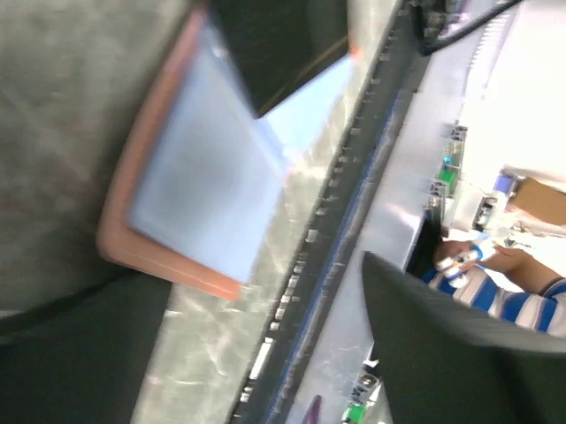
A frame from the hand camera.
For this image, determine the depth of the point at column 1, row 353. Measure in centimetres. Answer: 6.5
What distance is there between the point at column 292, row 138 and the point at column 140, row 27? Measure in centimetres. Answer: 10.2
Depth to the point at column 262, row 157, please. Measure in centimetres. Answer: 17.8
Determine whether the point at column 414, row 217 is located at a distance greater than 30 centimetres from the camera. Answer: Yes.
